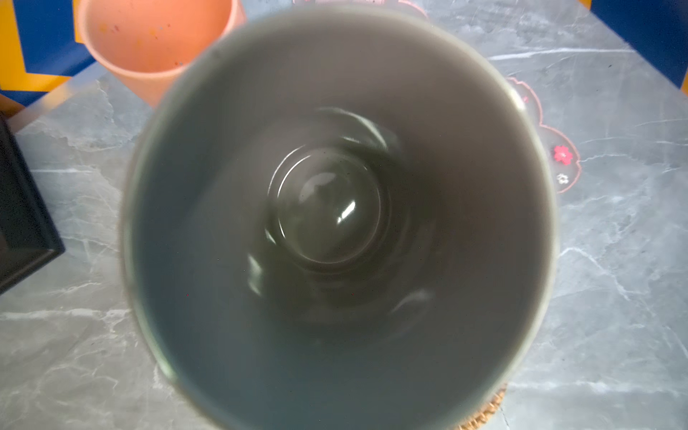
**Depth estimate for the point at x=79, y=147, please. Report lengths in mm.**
About 233 mm.

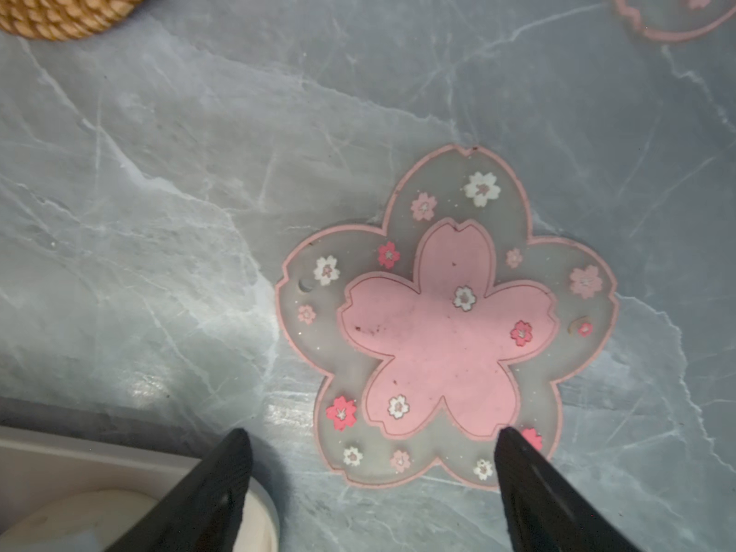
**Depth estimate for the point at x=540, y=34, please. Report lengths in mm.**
About 124 mm.

